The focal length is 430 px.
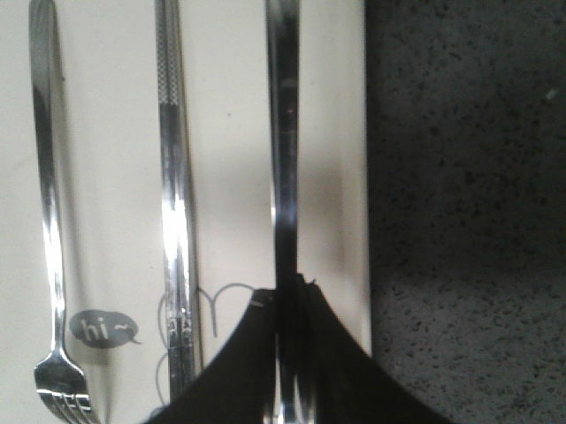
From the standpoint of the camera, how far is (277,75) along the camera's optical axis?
10.1cm

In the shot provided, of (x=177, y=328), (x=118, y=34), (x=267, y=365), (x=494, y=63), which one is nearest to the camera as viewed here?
(x=267, y=365)

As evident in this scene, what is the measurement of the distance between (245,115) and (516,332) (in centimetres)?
12.6

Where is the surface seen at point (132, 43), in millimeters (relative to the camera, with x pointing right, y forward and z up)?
(-55, 162, 58)

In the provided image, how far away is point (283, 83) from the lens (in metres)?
0.101

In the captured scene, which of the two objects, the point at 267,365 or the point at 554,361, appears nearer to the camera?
the point at 267,365

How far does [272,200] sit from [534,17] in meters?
0.102

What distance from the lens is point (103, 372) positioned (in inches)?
7.71

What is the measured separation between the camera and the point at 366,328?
0.167 metres

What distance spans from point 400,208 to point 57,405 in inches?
6.66

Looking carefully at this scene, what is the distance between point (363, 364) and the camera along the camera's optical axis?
7.7 cm

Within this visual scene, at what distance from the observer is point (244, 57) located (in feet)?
0.510

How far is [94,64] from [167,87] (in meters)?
0.031

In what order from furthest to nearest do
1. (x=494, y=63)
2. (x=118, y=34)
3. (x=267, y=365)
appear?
(x=118, y=34) → (x=494, y=63) → (x=267, y=365)

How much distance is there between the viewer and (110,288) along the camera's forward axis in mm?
186

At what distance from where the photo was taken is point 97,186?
0.176 metres

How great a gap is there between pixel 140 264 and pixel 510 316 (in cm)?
14.3

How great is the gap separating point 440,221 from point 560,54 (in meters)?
0.064

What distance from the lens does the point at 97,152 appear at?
173mm

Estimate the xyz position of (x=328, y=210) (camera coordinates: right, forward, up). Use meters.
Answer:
(0.018, 0.160, -0.003)

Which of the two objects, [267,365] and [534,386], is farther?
[534,386]

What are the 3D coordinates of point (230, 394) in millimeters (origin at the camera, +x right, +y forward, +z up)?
(-8, 68, -30)

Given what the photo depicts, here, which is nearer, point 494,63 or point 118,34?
point 494,63
